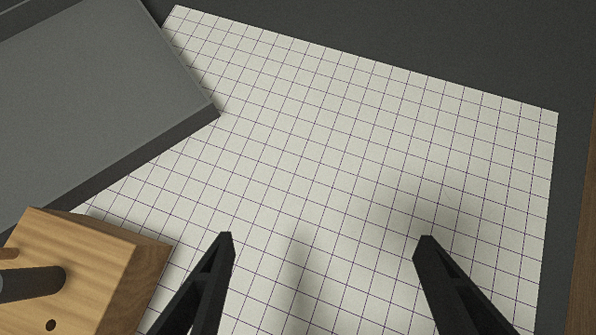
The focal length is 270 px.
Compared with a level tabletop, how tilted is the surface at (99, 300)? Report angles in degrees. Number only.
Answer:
0
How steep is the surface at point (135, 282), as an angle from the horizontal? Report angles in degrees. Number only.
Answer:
90
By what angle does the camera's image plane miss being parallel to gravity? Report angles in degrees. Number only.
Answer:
73
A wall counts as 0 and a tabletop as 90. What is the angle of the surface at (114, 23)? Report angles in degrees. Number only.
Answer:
90
